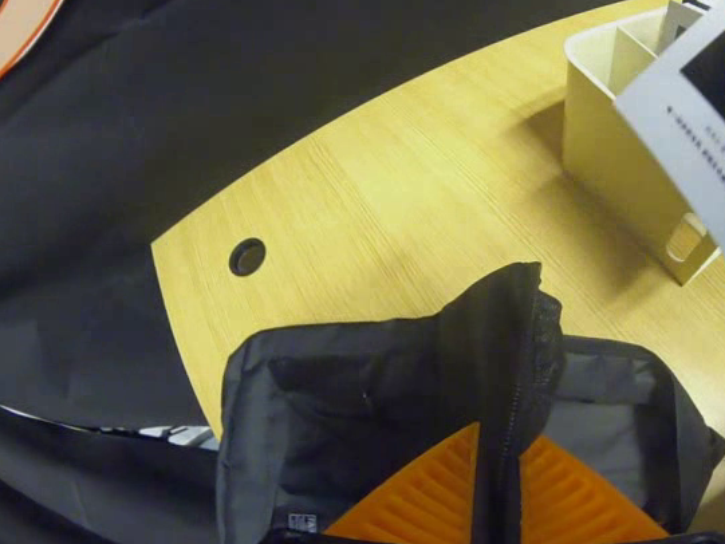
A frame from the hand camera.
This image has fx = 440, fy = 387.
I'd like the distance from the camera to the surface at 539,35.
0.592 m

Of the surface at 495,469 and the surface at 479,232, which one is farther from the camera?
the surface at 479,232

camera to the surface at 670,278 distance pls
0.380 m

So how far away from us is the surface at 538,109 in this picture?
0.533 m

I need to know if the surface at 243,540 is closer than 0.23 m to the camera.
nope

